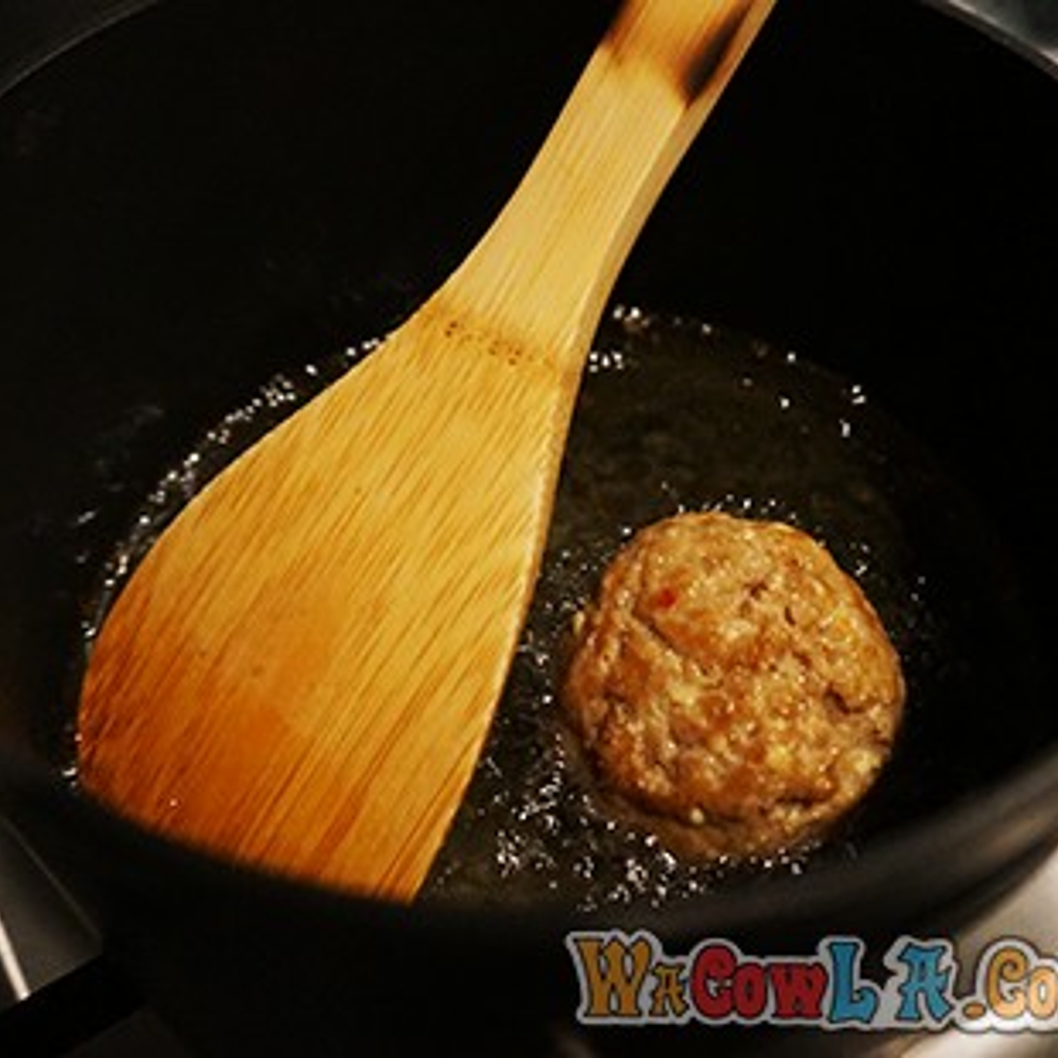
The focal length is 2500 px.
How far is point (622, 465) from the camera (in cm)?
44.0
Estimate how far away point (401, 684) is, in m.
0.359
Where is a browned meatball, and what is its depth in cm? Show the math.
Pixel: (732, 687)
Opposite edges: (650, 527), (810, 841)
Span in pixels = sqrt((810 - 650)**2 + (841 - 527)**2) = 352 px
Real span ~ 5.3 cm
Distance = focal length * real span / span in pixels = 2500 * 5.3 / 352 = 37.6 cm
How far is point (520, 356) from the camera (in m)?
0.390
